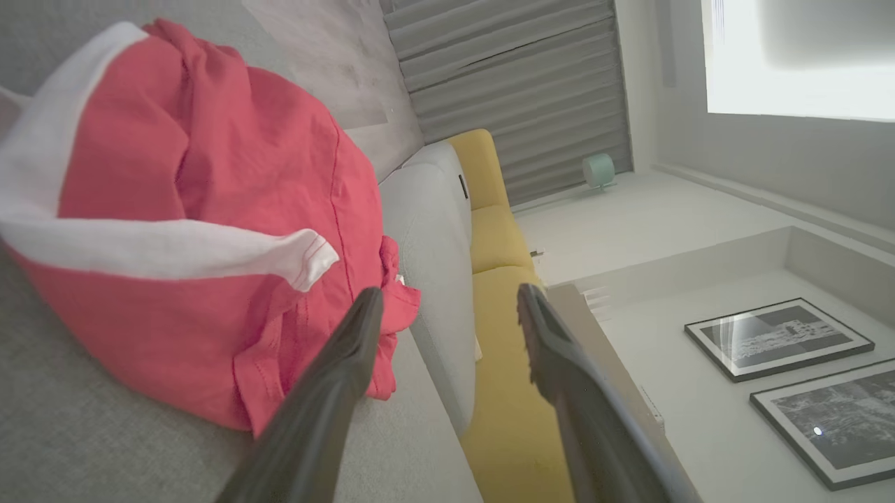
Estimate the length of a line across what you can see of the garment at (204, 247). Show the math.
Real size ≈ 16.9 cm
Endpoints: (84, 347), (344, 133)
Size in the image = √((344 - 84)² + (347 - 133)²) = 337 px
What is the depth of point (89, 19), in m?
0.160
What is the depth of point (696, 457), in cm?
120.0
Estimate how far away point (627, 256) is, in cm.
213.8
